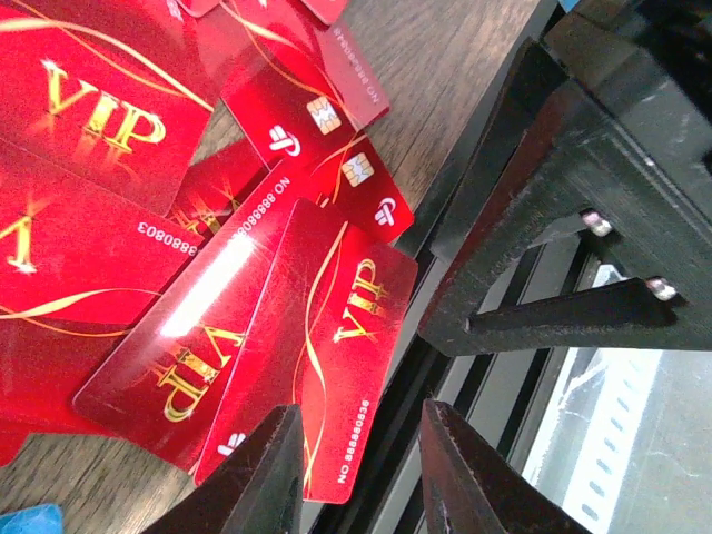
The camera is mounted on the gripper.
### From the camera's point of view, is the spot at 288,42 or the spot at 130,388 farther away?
the spot at 288,42

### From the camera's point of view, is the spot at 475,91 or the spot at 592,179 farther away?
the spot at 475,91

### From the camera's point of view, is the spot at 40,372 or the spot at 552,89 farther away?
the spot at 552,89

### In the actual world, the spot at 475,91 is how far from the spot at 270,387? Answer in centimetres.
14.3 centimeters

